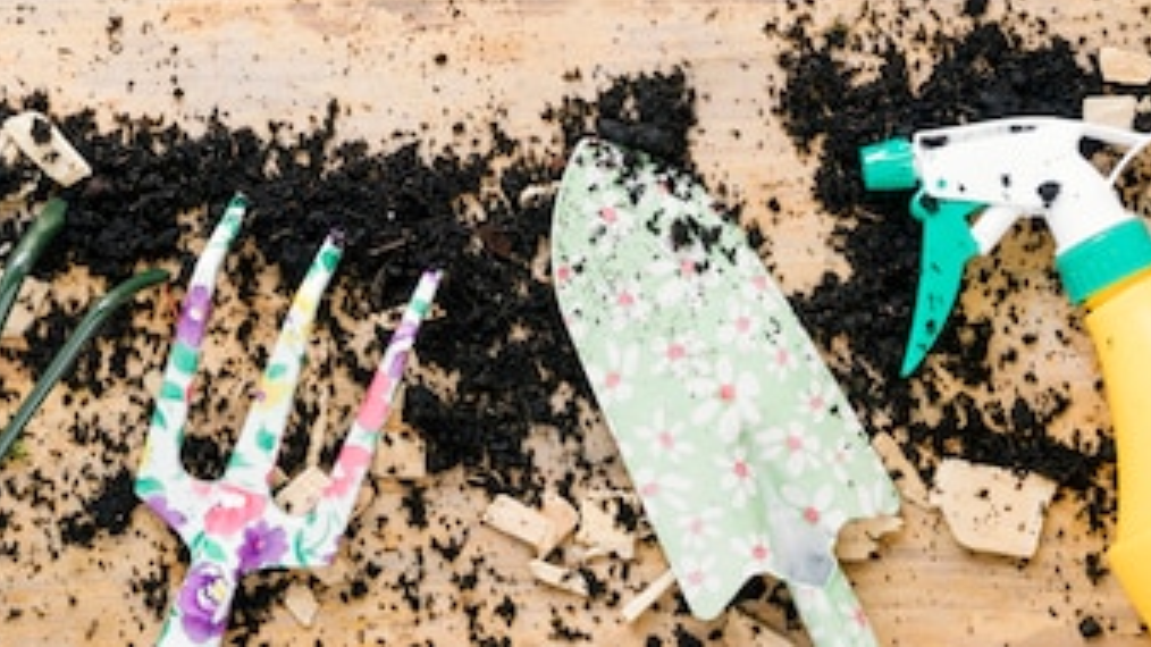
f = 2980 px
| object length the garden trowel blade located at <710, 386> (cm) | 18 |
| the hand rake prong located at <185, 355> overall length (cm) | 9 |
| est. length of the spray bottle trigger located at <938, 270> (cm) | 6 |
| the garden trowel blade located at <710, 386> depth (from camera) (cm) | 96 |
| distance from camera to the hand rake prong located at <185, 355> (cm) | 95 |
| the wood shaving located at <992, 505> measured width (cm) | 3 |
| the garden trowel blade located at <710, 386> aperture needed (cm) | 7 |
